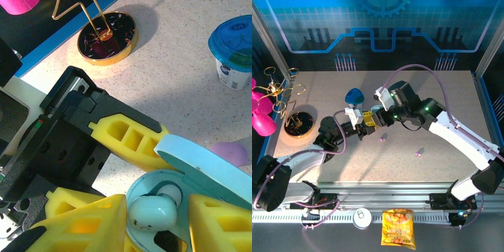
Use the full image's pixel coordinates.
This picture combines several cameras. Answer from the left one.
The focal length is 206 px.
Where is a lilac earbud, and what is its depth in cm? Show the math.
Position in the image: (229, 152)
Edge pixels: (217, 142), (246, 160)
Span in the image = √((246 - 217)² + (160 - 142)²) = 34 px
Real span ≈ 5.3 cm
Distance = focal length × real span / span in the image = 206 × 5.3 / 34 = 32.1 cm
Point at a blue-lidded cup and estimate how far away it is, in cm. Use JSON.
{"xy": [241, 42], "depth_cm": 32.0}
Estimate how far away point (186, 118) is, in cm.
40.2
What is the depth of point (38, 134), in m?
0.114
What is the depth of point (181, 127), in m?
0.397
